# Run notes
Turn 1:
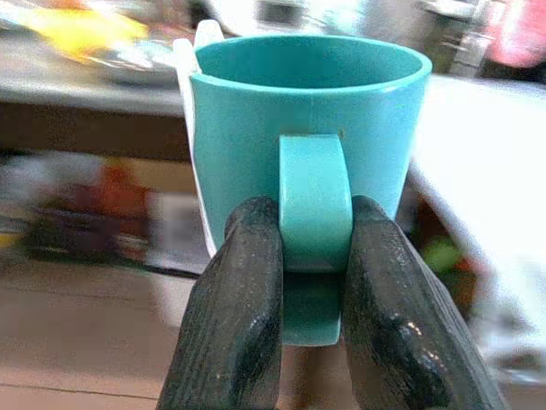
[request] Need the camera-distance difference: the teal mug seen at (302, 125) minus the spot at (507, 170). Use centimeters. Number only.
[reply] -30.8
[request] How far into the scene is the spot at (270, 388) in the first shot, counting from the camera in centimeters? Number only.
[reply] 6.6
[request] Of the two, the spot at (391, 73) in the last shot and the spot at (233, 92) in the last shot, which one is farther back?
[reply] spot at (391, 73) in the last shot
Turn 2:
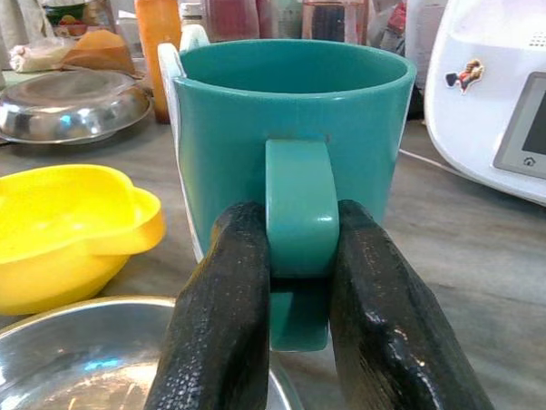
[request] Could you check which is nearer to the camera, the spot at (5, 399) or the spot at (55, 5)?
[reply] spot at (5, 399)
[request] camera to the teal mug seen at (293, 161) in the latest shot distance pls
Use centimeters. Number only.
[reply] 8.6
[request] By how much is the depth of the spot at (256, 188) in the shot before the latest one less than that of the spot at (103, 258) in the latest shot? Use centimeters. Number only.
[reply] 9.4
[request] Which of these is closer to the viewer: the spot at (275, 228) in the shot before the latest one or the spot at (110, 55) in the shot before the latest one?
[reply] spot at (275, 228) in the shot before the latest one
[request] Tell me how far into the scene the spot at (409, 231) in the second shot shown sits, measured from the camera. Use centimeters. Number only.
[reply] 27.7
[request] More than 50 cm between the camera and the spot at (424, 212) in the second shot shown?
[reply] no
